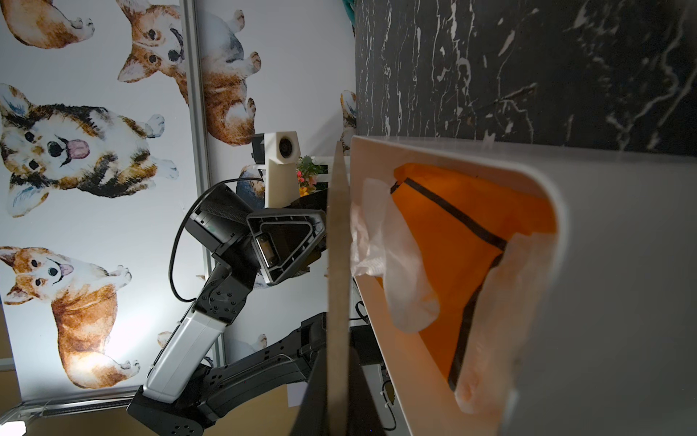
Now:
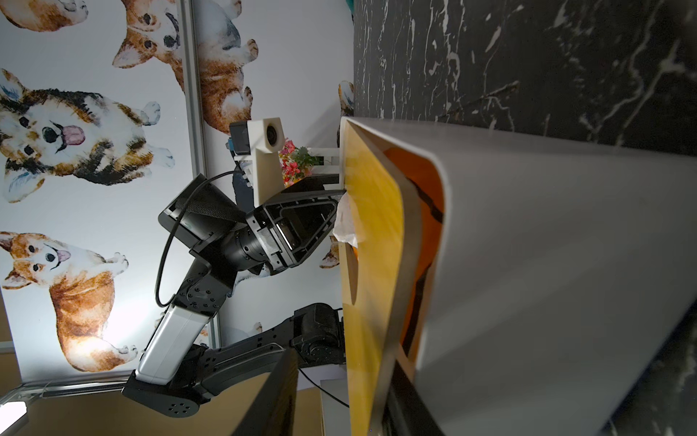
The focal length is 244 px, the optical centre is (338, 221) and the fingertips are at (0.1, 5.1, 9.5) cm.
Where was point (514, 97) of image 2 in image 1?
[532, 100]
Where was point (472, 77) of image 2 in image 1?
[485, 81]
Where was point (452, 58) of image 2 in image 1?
[462, 63]
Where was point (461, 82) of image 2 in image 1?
[472, 87]
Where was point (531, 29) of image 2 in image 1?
[549, 31]
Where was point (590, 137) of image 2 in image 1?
[620, 137]
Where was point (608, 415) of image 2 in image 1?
out of view
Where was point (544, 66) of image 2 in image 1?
[565, 67]
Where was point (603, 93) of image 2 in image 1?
[633, 92]
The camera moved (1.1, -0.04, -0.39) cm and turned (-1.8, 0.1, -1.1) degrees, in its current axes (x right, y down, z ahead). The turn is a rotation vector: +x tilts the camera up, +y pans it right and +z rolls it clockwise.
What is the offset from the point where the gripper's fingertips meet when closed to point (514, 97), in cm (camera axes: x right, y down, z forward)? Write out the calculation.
Match in image 1: (532, 100)
Lens distortion: small
Corrected for the turn = (532, 100) rotated by (1.8, -0.1, 1.1) degrees = (537, 94)
Disparity in x = 537 - 514 = 23 px
Pixels from centre = 537 - 338 = 199 px
Depth = (focal length × move right - pixels from centre × move ahead) / disparity = (244 × 1.1 - 199 × (-0.39)) / 23 = (268.4 - (-77.61)) / 23 = 346.01 / 23 = 15.0 cm
Right of the camera ≈ 10.9 cm
Down from the camera ≈ -7.1 cm
From the fingertips = (right, down, depth) - fingertips = (10.9, -7.1, 15.0) - (0.1, 5.1, 9.5) = (10.8, -12.2, 5.5) cm
Would closing now pinch that exact spot? no
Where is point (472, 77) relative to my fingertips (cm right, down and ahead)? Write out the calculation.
Match in image 1: (485, 81)
Lens distortion: small
Corrected for the turn = (485, 81) rotated by (1.8, -0.1, 1.1) degrees = (490, 74)
Disparity in x = 490 - 472 = 18 px
Pixels from centre = 490 - 338 = 152 px
Depth = (focal length × move right - pixels from centre × move ahead) / disparity = (244 × 1.1 - 152 × (-0.39)) / 18 = (268.4 - (-59.28)) / 18 = 327.68 / 18 = 18.2 cm
Right of the camera ≈ 10.0 cm
Down from the camera ≈ -10.0 cm
From the fingertips = (right, down, depth) - fingertips = (10.0, -10.0, 18.2) - (0.1, 5.1, 9.5) = (9.9, -15.1, 8.7) cm
Would closing now pinch that exact spot? no
